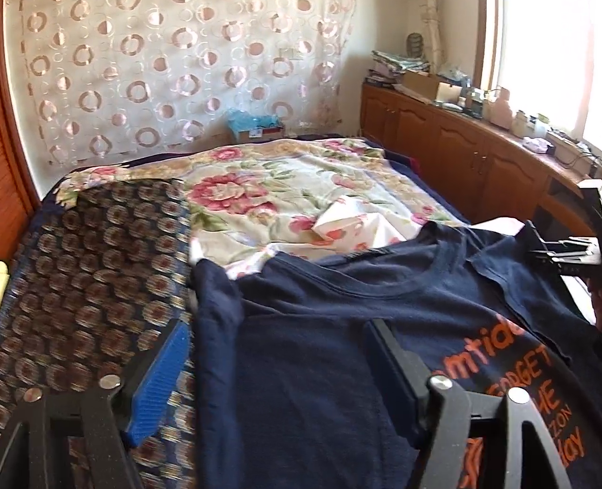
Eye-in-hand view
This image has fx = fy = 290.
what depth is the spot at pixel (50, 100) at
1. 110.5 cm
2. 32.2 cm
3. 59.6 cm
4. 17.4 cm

1

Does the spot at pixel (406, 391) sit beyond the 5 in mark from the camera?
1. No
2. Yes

1

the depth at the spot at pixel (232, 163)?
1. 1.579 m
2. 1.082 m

2

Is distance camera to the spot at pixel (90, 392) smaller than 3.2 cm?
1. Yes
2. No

2

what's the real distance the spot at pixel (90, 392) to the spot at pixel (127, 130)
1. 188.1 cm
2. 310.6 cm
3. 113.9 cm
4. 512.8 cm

1

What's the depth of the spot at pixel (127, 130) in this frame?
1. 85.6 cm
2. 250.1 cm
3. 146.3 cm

3

